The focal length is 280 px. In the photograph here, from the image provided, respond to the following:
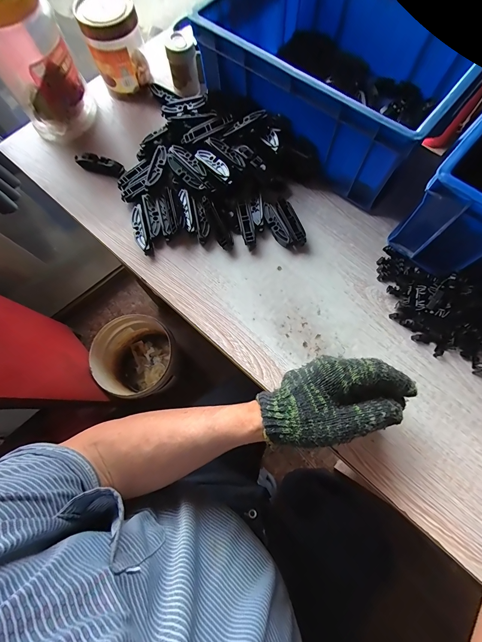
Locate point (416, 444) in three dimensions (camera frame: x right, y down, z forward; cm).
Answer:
(20.3, 14.4, 32.6)

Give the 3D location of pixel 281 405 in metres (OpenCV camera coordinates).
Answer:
(0.042, 0.086, 0.285)

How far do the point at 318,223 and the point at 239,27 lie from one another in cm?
31.1

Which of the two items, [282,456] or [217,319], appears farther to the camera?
[282,456]

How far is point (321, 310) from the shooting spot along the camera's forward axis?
1.242 feet

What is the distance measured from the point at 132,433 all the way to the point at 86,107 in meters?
0.531

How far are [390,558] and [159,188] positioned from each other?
907 mm

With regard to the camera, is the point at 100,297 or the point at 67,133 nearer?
the point at 67,133

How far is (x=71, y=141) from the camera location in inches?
18.64

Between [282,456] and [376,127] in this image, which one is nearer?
[376,127]

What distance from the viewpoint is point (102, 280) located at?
113.4 centimetres

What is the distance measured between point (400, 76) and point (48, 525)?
74.6cm

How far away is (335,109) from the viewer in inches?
12.78

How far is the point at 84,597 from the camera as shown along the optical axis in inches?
7.53

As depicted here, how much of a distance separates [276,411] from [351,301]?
191mm

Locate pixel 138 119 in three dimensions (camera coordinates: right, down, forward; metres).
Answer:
(-0.192, -0.376, 0.524)

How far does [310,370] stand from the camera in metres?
0.288

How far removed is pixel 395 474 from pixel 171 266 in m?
0.383

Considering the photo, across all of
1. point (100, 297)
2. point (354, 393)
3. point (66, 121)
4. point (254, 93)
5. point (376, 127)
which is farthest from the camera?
point (100, 297)

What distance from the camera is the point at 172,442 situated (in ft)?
1.025

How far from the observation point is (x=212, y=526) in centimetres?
33.2

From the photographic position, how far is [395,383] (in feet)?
0.871

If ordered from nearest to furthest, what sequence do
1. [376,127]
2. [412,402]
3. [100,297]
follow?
[376,127], [412,402], [100,297]
